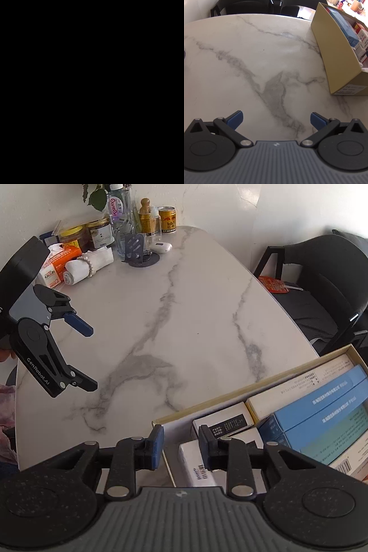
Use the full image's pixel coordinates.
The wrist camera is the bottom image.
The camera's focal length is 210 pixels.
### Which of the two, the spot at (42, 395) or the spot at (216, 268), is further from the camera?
the spot at (216, 268)

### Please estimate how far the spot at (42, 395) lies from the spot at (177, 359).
approx. 0.269 m

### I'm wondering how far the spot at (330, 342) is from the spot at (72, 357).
approx. 0.829 m

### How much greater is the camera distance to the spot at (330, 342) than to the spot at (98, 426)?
approx. 0.360 m

